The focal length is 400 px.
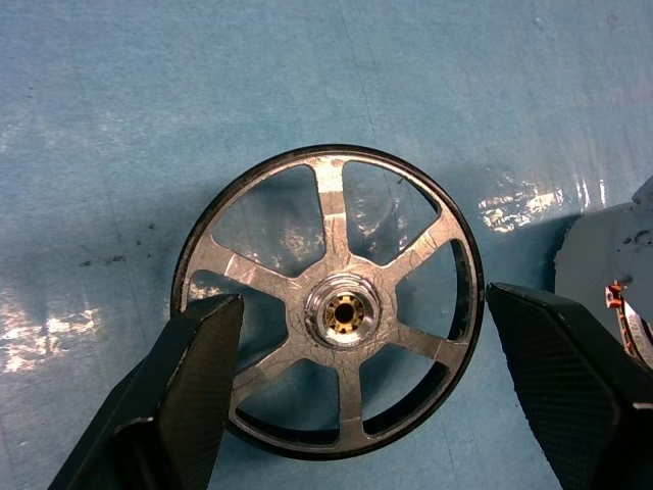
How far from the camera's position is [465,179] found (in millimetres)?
167

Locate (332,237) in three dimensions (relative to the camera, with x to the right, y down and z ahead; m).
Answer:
(0.001, -0.003, 0.111)

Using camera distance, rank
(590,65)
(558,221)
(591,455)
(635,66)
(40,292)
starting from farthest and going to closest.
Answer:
(635,66) > (590,65) > (558,221) > (40,292) > (591,455)

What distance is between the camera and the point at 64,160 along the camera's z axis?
0.343ft

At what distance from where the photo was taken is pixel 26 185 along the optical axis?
0.101 meters

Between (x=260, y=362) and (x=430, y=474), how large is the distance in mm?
92

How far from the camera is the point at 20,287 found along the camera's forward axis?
10.1cm

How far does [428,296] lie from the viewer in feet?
0.539

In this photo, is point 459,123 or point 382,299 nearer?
point 382,299

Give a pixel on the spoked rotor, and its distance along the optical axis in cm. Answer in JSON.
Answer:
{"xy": [338, 204], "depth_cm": 11.2}

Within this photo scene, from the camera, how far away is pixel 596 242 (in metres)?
0.155

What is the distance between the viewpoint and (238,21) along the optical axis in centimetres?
12.6

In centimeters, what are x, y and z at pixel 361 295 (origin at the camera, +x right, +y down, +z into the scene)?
(0.9, 1.3, 11.2)

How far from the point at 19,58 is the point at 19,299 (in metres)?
0.062

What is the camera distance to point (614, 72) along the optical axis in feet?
0.773

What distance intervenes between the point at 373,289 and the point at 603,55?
226mm

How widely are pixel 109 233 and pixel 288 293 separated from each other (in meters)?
0.052

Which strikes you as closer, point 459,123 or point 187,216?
point 187,216
